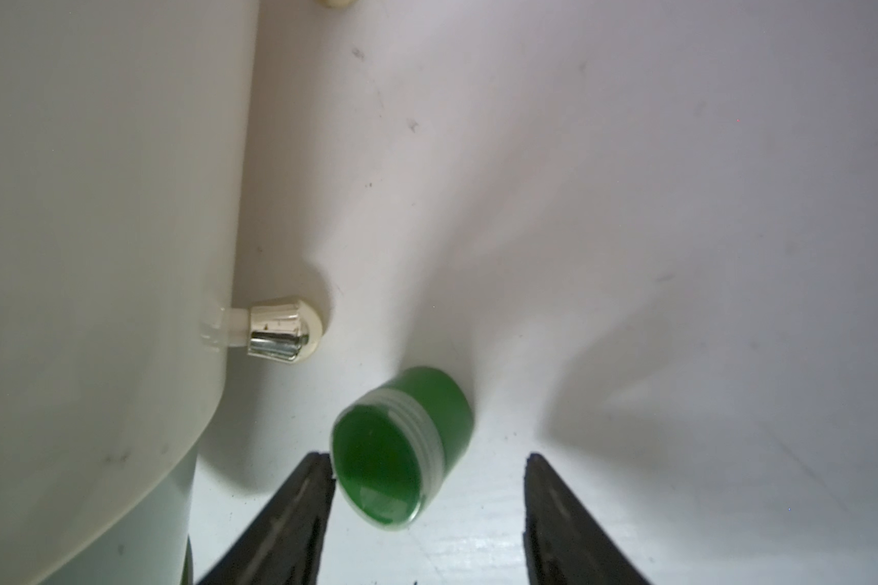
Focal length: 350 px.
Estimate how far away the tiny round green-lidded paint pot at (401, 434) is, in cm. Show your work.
Real size ≈ 3.1 cm
Edges: (357, 400), (442, 481)
Size in the image = √((442 − 357)² + (481 − 400)²) = 117 px
Depth = focal length × real size / size in the image = 350 × 3.1 / 117 = 9.3 cm
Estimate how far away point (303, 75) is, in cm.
13.4
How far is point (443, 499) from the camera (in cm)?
12.4
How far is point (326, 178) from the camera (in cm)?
13.4
